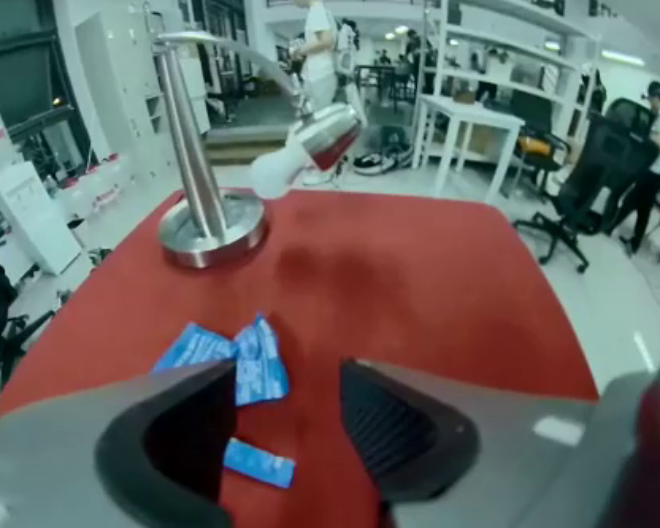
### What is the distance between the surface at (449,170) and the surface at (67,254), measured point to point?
145.9 inches

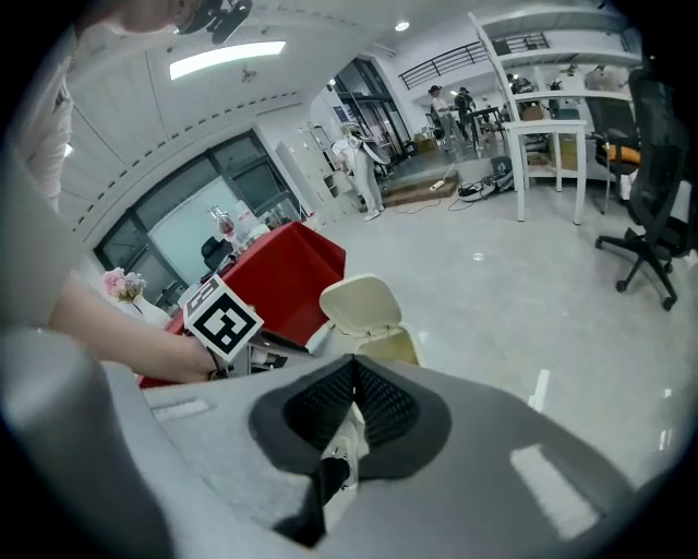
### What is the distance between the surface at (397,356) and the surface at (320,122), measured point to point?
154.2 inches

